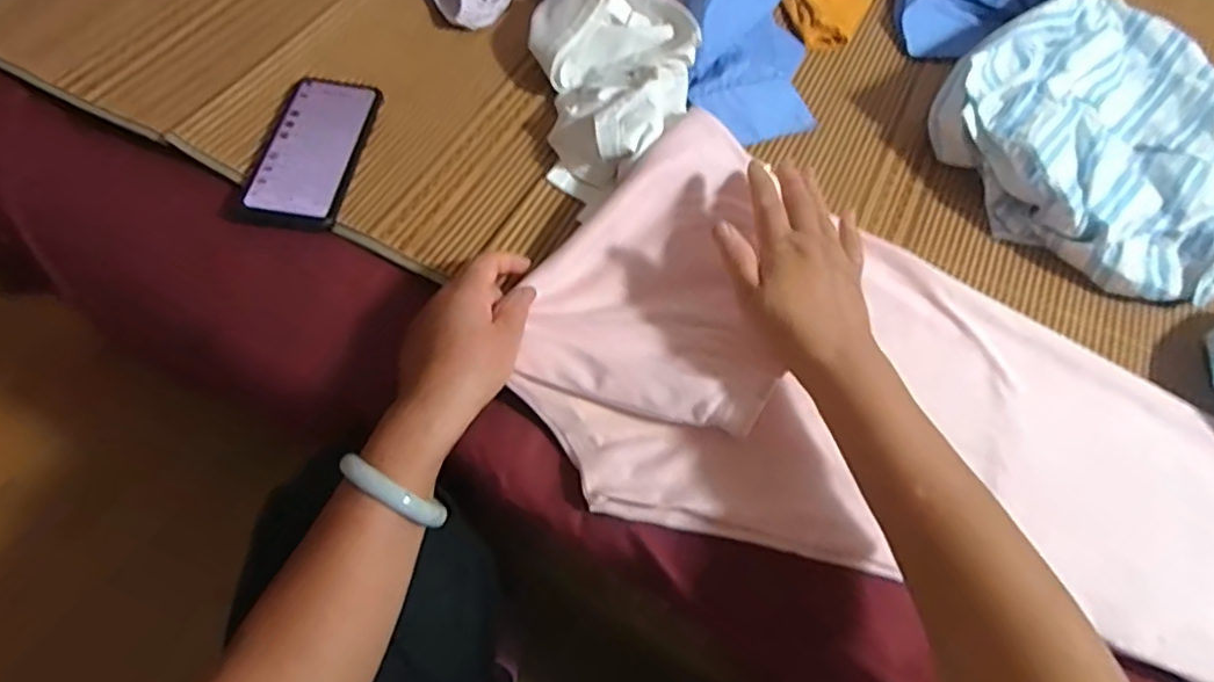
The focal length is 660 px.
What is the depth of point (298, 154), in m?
0.566
